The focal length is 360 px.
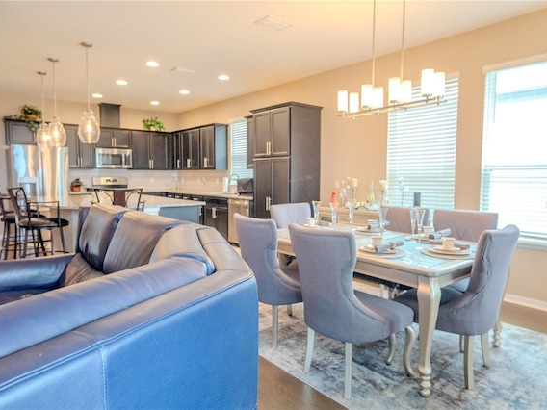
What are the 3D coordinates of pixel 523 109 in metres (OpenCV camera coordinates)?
(2.42, -0.93, 3.45)

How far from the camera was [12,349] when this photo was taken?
0.66m

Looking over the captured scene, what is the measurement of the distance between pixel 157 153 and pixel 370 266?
23.3 ft

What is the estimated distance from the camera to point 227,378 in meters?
1.08

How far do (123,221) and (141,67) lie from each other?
3.61 meters

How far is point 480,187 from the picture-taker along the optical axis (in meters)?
3.75

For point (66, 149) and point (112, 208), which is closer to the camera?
point (112, 208)

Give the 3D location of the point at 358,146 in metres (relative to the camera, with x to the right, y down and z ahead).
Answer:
(1.16, -0.79, 4.85)

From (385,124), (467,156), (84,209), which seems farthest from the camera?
(385,124)

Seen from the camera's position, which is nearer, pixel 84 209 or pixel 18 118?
pixel 84 209

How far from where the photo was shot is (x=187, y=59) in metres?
4.70

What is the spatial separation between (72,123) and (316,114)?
525 cm

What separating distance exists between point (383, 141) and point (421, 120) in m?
0.51

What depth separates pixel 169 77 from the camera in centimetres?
558

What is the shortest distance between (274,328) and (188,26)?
3.08m

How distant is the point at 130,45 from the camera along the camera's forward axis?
4.19 meters

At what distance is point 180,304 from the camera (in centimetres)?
91

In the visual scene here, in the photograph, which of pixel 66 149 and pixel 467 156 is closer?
pixel 467 156

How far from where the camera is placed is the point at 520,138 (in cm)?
349

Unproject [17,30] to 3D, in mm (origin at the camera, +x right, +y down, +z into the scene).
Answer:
(-2709, -1851, 3757)

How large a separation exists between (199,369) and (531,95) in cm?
391

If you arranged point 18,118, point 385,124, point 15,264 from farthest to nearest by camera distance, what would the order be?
1. point 18,118
2. point 385,124
3. point 15,264

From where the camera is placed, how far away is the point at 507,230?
1974mm
